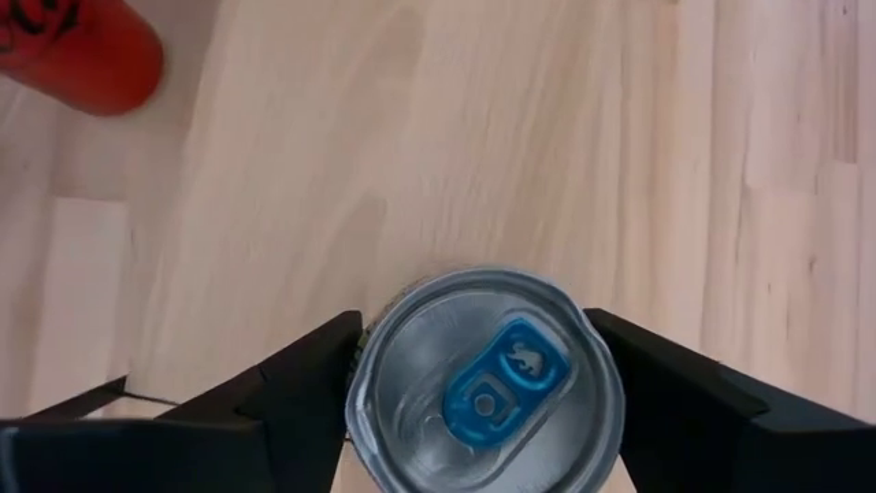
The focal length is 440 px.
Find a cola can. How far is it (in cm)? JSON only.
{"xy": [485, 410], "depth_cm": 7.6}
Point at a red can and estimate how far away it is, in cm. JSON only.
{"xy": [80, 47], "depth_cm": 20.1}
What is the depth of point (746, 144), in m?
0.273
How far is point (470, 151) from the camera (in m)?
0.225
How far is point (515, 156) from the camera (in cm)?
22.6
